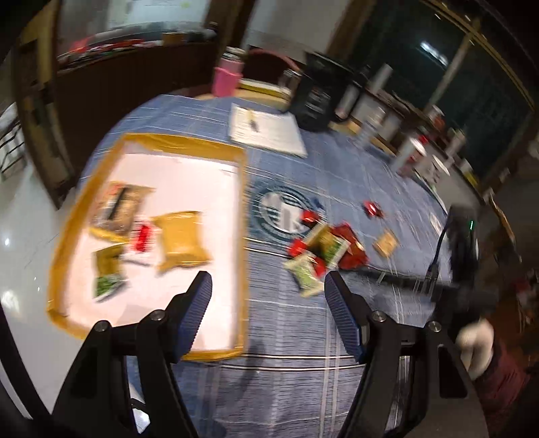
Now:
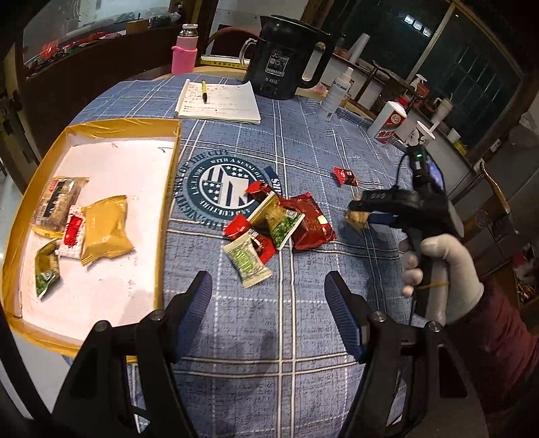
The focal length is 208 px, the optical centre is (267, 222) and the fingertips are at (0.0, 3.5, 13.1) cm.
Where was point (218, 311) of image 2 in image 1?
[282, 316]
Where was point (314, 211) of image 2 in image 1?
[352, 238]
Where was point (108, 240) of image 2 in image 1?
[186, 251]
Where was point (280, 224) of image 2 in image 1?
[330, 248]
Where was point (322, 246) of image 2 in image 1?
[359, 268]
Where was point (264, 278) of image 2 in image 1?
[318, 290]
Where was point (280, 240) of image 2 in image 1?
[329, 260]
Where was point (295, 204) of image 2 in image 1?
[338, 232]
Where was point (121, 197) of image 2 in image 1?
[194, 213]
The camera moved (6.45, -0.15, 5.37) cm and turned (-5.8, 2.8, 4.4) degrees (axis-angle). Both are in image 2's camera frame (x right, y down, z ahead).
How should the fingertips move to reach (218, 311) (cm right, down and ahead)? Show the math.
Match in image 1: (282, 316)
Lens distortion: too large to triangulate
Depth by eye ≈ 19.4 cm
Right of the camera ≈ -5.0 cm
Down from the camera ≈ 9.1 cm
From the fingertips = (right, down, depth) - fingertips = (-5.0, 9.1, 19.4) - (0.0, 3.5, 13.1) = (-5.0, 5.6, 6.3) cm
Would the fingertips close on that exact spot? no
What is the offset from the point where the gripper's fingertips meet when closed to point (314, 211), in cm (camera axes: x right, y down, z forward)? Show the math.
Match in image 1: (352, 238)
Lens distortion: too large to triangulate
Depth by eye ≈ 26.8 cm
Right of the camera = (x - centre x) * depth / focal length = (314 - 267) * 26.8 / 208 = 6.1 cm
Down from the camera = (y - centre y) * depth / focal length = (211 - 222) * 26.8 / 208 = -1.4 cm
From the fingertips = (right, down, depth) - fingertips = (6.1, -1.4, 26.8) - (0.0, 3.5, 13.1) = (6.1, -4.9, 13.7) cm
Would the fingertips close on that exact spot? no
